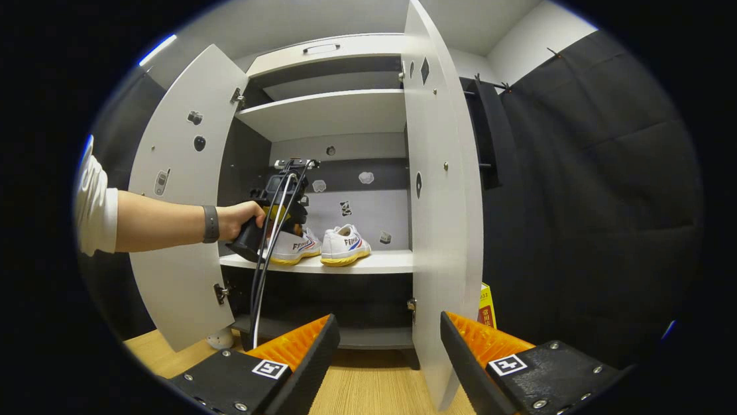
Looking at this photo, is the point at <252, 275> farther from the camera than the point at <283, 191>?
yes
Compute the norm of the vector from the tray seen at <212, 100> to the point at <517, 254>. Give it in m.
I can't spot any tray.
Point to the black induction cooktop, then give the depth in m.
I can't find the black induction cooktop in this picture.
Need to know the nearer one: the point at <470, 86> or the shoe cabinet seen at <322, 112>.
the shoe cabinet seen at <322, 112>
